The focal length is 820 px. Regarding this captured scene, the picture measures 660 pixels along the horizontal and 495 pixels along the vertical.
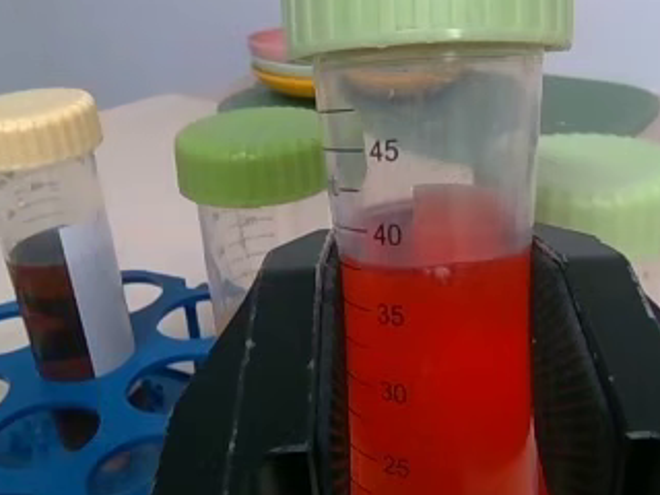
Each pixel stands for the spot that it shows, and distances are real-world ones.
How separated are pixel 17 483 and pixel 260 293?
116 millimetres

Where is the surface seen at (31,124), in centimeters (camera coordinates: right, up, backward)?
(-7.1, 2.9, -19.5)

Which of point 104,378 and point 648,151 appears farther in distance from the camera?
point 104,378

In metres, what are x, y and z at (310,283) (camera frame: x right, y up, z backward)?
(-0.002, -0.004, -0.090)

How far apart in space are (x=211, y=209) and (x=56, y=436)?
70 millimetres

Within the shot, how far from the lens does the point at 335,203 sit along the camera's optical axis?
0.10 meters

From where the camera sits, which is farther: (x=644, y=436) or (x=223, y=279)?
(x=223, y=279)

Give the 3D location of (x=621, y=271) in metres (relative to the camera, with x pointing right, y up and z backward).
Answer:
(0.031, -0.003, -0.086)

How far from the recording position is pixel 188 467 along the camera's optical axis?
0.07 metres

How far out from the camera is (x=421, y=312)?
0.299ft

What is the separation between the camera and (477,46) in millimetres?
80

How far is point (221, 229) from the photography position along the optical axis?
182 millimetres

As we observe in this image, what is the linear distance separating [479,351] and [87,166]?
0.467ft

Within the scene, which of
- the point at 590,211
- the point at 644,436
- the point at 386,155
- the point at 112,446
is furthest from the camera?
the point at 112,446

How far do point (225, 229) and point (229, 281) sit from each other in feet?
0.04

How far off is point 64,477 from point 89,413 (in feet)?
0.09

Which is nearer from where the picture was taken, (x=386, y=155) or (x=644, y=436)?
(x=644, y=436)

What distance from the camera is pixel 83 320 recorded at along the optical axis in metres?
0.21

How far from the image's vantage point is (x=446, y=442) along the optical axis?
96 mm

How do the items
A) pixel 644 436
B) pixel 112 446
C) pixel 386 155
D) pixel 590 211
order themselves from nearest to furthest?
pixel 644 436, pixel 386 155, pixel 590 211, pixel 112 446

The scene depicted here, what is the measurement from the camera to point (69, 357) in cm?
21.5

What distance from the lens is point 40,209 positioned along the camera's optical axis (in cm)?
20.2
